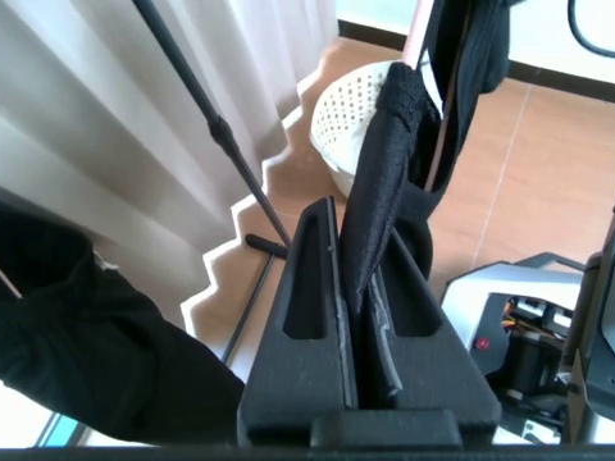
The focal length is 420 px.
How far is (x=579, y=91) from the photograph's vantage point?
144.6cm

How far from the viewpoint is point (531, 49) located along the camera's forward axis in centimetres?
141.7

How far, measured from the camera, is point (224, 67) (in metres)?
0.980

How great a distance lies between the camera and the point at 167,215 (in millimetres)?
1079

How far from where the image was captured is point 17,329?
1.105 ft

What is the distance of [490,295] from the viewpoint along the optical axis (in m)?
1.062

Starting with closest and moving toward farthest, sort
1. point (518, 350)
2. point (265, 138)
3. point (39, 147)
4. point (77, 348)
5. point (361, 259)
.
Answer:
point (361, 259) < point (77, 348) < point (39, 147) < point (518, 350) < point (265, 138)

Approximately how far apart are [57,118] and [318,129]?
0.789 meters

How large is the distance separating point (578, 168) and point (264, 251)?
110.2 cm

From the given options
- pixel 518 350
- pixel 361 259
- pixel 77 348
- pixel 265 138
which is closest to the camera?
pixel 361 259

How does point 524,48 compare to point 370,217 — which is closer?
point 370,217

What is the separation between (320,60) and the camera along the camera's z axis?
1767mm

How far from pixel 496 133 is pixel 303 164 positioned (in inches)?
28.07

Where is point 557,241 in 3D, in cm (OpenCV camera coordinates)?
(79.3, 3.5, 129.6)

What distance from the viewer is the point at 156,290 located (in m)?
1.170

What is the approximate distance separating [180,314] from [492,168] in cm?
117.2

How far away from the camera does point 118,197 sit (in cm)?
87.3

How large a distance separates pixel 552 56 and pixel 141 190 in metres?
1.393

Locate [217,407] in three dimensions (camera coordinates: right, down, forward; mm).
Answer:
(-112, 221, 515)

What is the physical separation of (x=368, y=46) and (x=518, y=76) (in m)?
0.609

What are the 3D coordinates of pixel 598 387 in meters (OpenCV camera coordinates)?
(0.295, 0.159, 0.411)

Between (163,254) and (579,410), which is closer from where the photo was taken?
(579,410)

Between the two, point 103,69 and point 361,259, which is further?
point 103,69
